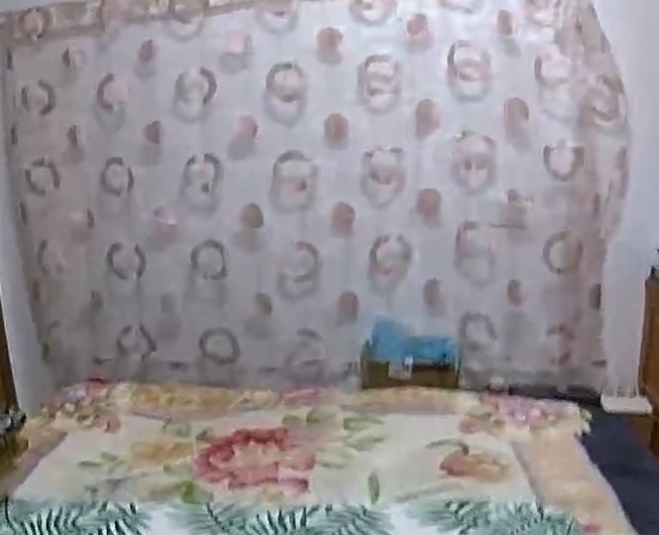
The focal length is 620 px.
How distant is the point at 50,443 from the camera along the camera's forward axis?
120.0 cm

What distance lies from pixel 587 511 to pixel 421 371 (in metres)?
1.049

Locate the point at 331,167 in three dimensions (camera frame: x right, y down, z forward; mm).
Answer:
(10, -353, 2203)

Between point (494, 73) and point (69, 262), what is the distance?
5.625 ft

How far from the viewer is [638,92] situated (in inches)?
80.84

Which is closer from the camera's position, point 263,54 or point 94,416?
point 94,416

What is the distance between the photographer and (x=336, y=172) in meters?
2.203

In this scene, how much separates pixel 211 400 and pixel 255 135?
42.08 inches

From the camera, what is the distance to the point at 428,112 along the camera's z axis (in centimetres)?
214.8

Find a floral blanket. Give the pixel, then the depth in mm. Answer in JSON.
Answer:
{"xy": [293, 447], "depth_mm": 1223}

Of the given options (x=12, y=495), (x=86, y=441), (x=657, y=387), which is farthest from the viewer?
(x=657, y=387)

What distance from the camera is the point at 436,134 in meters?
2.153

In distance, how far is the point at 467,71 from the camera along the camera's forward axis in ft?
6.934

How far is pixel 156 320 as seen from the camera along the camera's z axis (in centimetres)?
229.7

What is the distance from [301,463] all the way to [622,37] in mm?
1907

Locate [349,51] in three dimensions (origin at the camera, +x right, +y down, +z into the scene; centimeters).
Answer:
(8.3, -77.3, 215.3)

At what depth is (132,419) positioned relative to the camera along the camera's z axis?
1.364 m

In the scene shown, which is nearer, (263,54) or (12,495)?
(12,495)
